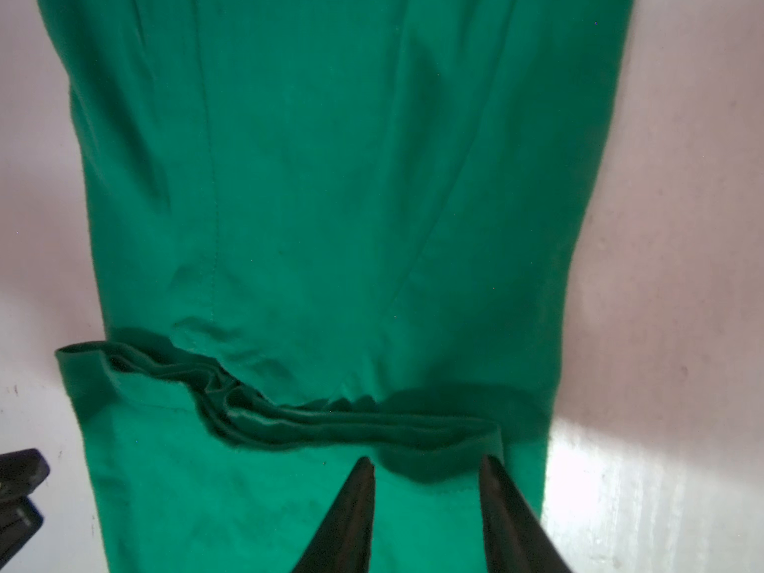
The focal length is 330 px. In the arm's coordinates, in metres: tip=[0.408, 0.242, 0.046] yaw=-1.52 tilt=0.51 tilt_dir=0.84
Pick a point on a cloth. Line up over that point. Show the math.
Cloth: pixel (340, 153)
Going straight down, the gripper lands at: (447, 433)
Error right in the picture ≈ -0.037 m
Error up in the picture ≈ 0.089 m
Picture right, in the arm's axes = (cos(yaw), sin(yaw)) = (cos(-1.52), sin(-1.52)) = (0.051, -0.999)
Picture up, in the arm's axes = (-sin(yaw), cos(yaw)) = (0.999, 0.051)
Move = error right × picture right + error up × picture up = -0.037 × (0.051, -0.999) + 0.089 × (0.999, 0.051) = (0.087, 0.042) m
Goal = tip + move = (0.408, 0.242) + (0.087, 0.042) = (0.495, 0.284) m
Distance to move = √(0.087² + 0.042²) = 0.097 m
Lined up already (within 0.02 m)? 0.097 ≥ 0.02, so no
